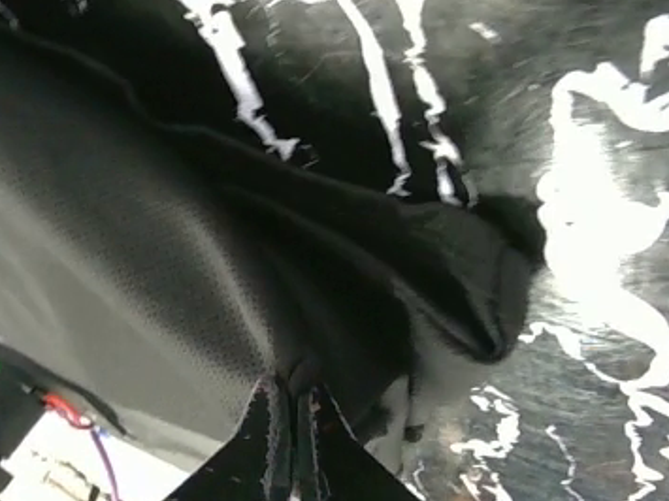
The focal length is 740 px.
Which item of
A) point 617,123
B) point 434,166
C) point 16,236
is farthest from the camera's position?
point 16,236

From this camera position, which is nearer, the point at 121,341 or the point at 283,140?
the point at 283,140

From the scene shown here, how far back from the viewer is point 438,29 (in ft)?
0.403

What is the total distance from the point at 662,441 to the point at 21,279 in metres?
0.196

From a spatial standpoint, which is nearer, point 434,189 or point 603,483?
point 434,189

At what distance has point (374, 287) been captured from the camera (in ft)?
0.580

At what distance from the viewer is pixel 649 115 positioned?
4.54 inches

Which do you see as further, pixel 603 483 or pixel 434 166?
pixel 603 483

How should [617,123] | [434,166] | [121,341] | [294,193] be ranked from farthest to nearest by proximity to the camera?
[121,341]
[294,193]
[434,166]
[617,123]

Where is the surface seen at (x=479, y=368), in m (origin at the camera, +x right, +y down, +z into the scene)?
(0.038, 0.031, 0.193)

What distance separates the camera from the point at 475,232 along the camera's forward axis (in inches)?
6.07

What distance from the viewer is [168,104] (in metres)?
0.181

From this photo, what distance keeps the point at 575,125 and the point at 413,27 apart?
0.031 metres

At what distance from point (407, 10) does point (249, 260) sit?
6.3cm

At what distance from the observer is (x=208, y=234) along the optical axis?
16.1 centimetres

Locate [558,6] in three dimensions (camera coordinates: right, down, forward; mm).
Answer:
(32, -35, 109)

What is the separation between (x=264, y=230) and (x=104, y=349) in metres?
0.103

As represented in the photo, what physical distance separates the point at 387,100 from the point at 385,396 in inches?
3.16

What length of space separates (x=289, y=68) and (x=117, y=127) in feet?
0.162

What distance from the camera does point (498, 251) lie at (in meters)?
0.156

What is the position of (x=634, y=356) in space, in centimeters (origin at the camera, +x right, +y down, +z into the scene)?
(6.6, 2.4, 16.3)

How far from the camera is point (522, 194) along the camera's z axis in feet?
0.468

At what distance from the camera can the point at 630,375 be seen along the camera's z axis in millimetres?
170
